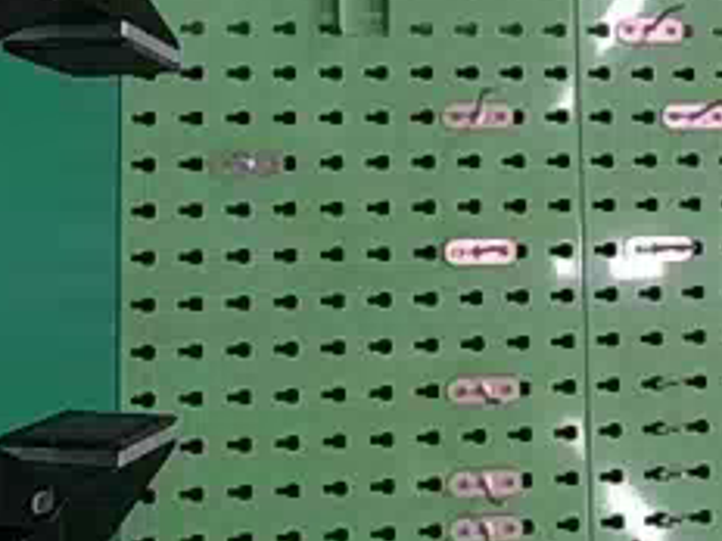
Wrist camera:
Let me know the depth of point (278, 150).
0.874 m
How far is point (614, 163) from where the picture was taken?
0.836 m
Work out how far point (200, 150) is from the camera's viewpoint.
0.882 m
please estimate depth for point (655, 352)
0.833 m
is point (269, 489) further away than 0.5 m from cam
yes
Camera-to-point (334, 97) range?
0.867 m
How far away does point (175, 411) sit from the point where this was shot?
0.885 m
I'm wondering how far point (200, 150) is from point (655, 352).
0.638 m
